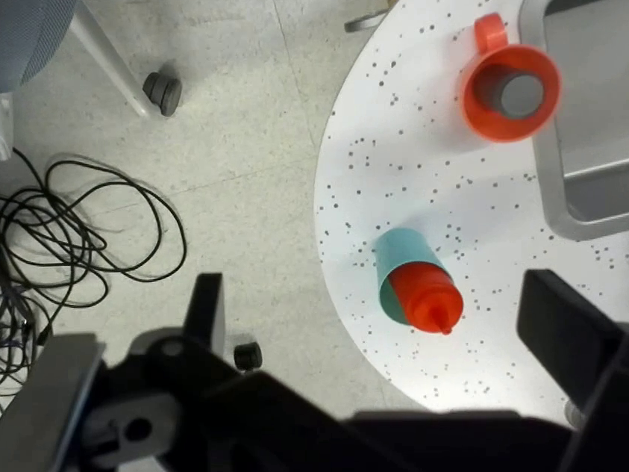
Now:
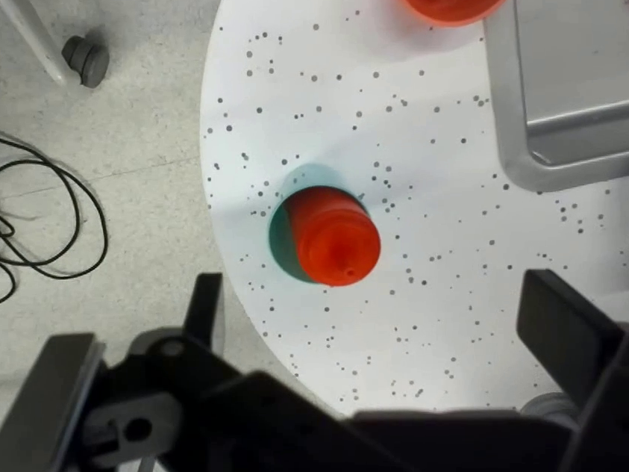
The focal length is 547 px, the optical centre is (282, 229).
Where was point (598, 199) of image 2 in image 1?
[624, 243]
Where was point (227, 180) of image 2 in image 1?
[335, 242]
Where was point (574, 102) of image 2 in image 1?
[604, 157]
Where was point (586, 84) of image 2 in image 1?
[614, 142]
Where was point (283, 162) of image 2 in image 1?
[377, 227]
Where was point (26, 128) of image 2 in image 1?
[111, 154]
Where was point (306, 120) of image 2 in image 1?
[394, 197]
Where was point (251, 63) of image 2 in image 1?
[352, 160]
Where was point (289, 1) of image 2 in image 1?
[381, 115]
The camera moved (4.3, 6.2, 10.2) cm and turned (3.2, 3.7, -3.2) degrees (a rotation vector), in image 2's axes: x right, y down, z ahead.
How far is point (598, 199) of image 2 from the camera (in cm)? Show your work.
Match in image 1: (624, 243)
Lens distortion: small
With the camera's turn undone = (624, 243) rotated by (-3.2, -3.7, 3.2) degrees = (576, 290)
Disparity in y = 290 - 199 = 91 px
Pixels from centre = 290 - 229 = 61 px
Depth = (focal length * move down - pixels from centre * move ahead) / disparity = (547 * 6.2 - 61 * 10.2) / 91 = (3391.4 - 622.2) / 91 = 2769.2 / 91 = 30.4 cm
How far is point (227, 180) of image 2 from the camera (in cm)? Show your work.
Match in image 1: (335, 242)
Lens distortion: small
With the camera's turn undone = (335, 242) rotated by (-3.2, -3.7, 3.2) degrees = (298, 274)
Disparity in y = 274 - 180 = 94 px
Pixels from centre = 274 - 229 = 45 px
Depth = (focal length * move down - pixels from centre * move ahead) / disparity = (547 * 6.2 - 45 * 10.2) / 94 = (3391.4 - 459) / 94 = 2932.4 / 94 = 31.2 cm
